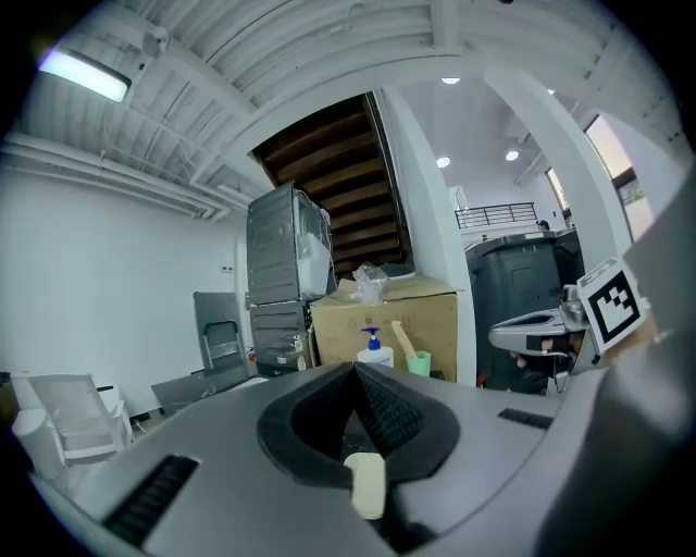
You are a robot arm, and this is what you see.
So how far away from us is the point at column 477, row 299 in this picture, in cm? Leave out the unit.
79.9

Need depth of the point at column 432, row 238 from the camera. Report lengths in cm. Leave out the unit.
83.5

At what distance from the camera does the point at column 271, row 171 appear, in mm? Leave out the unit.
1527

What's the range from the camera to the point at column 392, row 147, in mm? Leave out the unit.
1437

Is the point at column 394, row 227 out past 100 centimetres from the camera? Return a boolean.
True

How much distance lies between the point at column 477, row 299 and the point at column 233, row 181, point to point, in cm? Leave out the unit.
282.0

